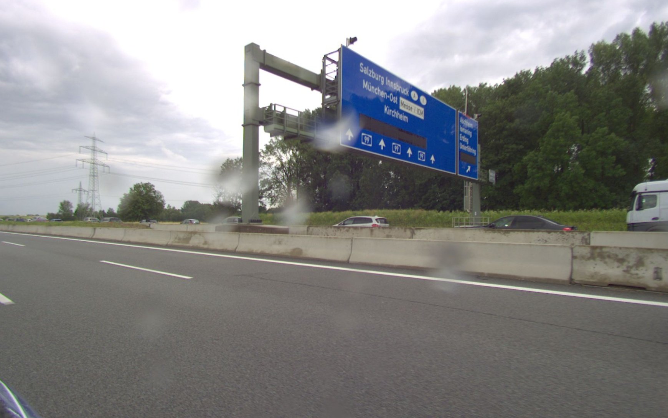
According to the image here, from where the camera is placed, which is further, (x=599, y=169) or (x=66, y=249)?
(x=599, y=169)

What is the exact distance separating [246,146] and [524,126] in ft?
195

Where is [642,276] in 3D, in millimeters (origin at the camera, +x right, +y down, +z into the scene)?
(3506, 753, 4484)

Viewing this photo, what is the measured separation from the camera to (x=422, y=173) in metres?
77.0

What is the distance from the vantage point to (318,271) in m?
10.6

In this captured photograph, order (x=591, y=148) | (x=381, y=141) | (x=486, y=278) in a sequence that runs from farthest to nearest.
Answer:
(x=591, y=148) → (x=381, y=141) → (x=486, y=278)

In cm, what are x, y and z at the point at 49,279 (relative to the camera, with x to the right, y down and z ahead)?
(-717, 172, 937)

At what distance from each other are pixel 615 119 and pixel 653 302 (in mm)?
67753

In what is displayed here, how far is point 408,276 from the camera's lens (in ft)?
31.5

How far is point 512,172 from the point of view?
2603 inches

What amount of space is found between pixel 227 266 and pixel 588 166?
61.2m

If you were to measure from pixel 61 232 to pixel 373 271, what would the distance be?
32.5 metres

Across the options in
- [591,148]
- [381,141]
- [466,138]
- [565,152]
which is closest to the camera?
[381,141]

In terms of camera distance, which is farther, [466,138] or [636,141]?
[636,141]

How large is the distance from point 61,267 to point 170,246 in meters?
7.80

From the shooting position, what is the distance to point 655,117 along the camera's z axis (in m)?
69.8

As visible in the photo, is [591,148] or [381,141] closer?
[381,141]

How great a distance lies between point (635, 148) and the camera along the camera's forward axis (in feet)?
197

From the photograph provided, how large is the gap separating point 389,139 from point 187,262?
1685cm

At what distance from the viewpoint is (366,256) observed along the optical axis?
11.8 metres

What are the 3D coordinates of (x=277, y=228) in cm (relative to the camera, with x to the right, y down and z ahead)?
(-259, 87, 1749)

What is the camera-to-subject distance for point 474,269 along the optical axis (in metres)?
9.63

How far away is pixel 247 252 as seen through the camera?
1539cm
